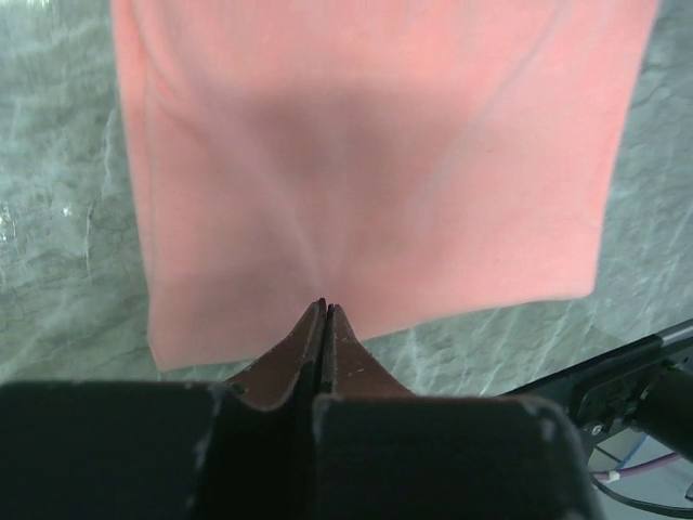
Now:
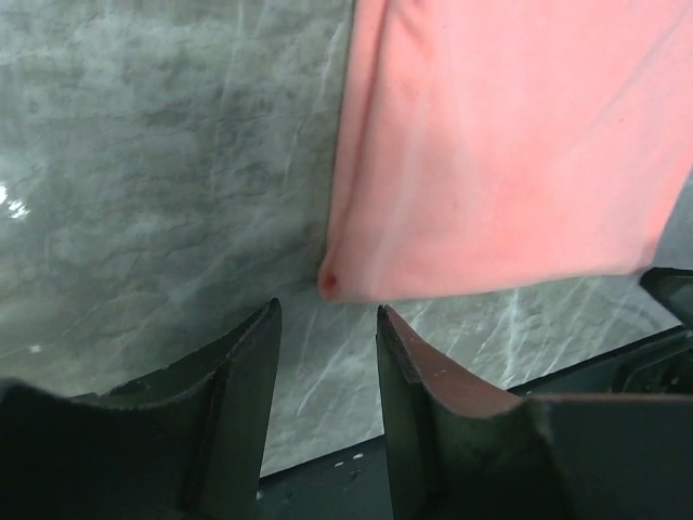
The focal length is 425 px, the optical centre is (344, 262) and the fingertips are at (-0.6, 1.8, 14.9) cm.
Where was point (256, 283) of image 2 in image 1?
[80, 358]
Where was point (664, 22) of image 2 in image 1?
[518, 48]
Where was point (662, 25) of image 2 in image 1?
[516, 51]
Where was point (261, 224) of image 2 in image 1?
[71, 305]
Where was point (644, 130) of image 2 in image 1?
[527, 155]
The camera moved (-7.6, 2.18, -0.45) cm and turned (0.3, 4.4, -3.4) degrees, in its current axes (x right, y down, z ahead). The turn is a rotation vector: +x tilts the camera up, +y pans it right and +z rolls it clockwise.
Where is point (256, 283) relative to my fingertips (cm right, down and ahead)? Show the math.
Match in image 1: (80, 358)
Lens distortion: small
With the camera's turn undone = (80, 358) rotated by (-0.3, -4.4, 3.4) degrees = (26, 348)
Parallax in x = 26 - 256 = -230 px
Pixels from centre = 26 - 344 = -318 px
Depth = (focal length × move right - pixels from centre × move ahead) / parallax = (425 × (-7.6) - (-318) × (-0.45)) / (-230) = (-3230 - 143.1) / (-230) = -3373.1 / (-230) = 14.7 cm
Right of the camera = (x - centre x) × depth / focal length = (256 - 344) × 14.7 / 425 = -3.0 cm
Down from the camera = (y - centre y) × depth / focal length = (283 - 262) × 14.7 / 425 = 0.7 cm
Offset = (right, down, depth) - fingertips = (-3.0, 0.7, 14.7) - (-0.6, 1.8, 14.9) = (-2.4, -1.1, -0.2) cm
Between the fingers? maybe
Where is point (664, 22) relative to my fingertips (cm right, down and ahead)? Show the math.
Match in image 1: (518, 48)
Lens distortion: small
With the camera's turn undone = (518, 48) rotated by (-0.3, -4.4, 3.4) degrees = (492, 66)
Parallax in x = 492 - 664 = -172 px
Pixels from centre = 492 - 344 = 148 px
Depth = (focal length × move right - pixels from centre × move ahead) / parallax = (425 × (-7.6) - 148 × (-0.45)) / (-172) = (-3230 - (-66.6)) / (-172) = -3163.4 / (-172) = 18.4 cm
Right of the camera ≈ 14.0 cm
Down from the camera ≈ -10.5 cm
Offset = (right, down, depth) - fingertips = (14.0, -10.5, 18.4) - (-0.6, 1.8, 14.9) = (14.6, -12.3, 3.5) cm
Between the fingers? no
